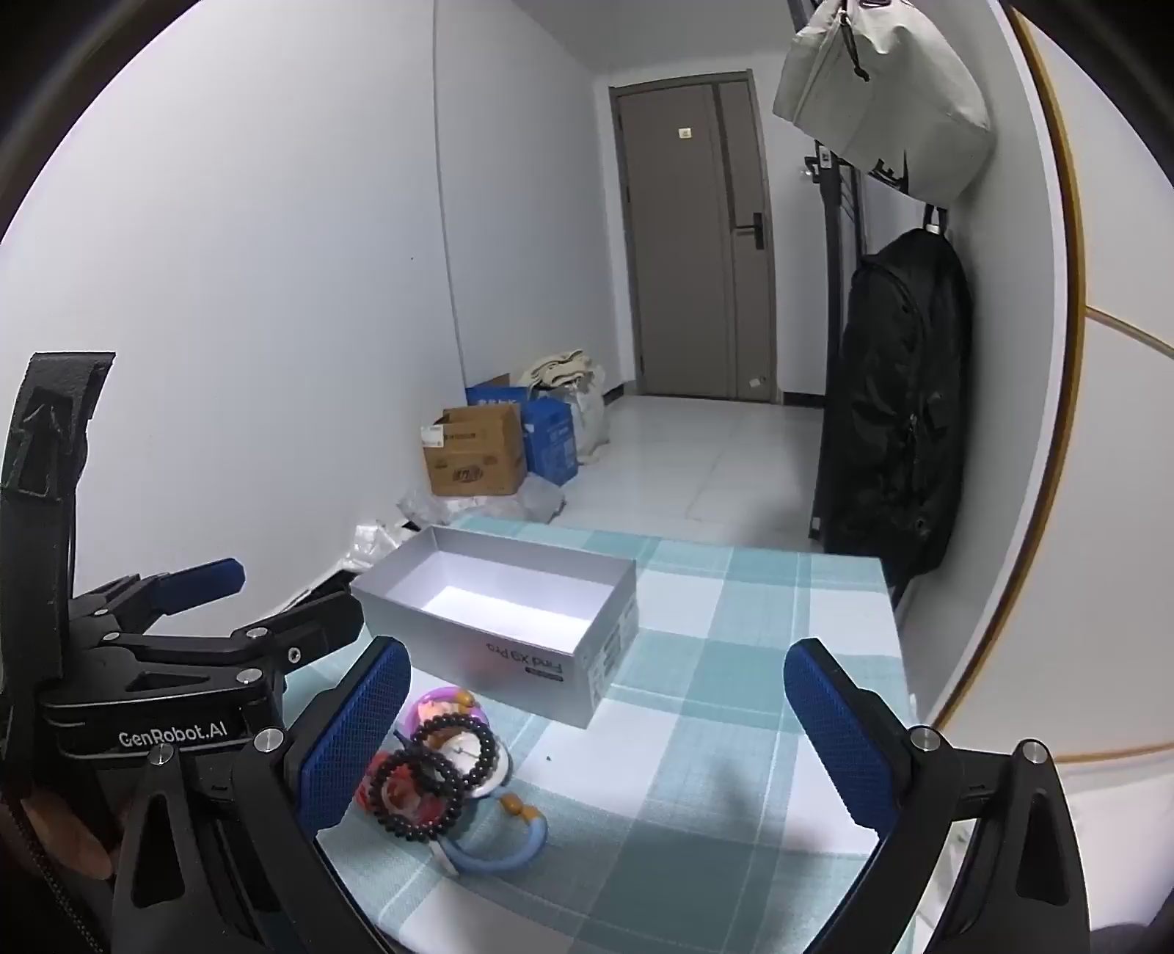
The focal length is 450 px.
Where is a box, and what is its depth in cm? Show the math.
Pixel: (475, 455)
Edge pixels: (424, 456), (523, 448)
Apparent size = sqrt((523 - 424)^2 + (456 - 448)^2) = 99 px
True size: about 28.8 cm
Depth = focal length * true size / apparent size = 450 * 28.8 / 99 = 130.9 cm
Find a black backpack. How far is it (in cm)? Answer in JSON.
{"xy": [899, 395], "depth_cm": 39.0}
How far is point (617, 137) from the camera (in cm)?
195.4
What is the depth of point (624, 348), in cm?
258.9
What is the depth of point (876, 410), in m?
0.421
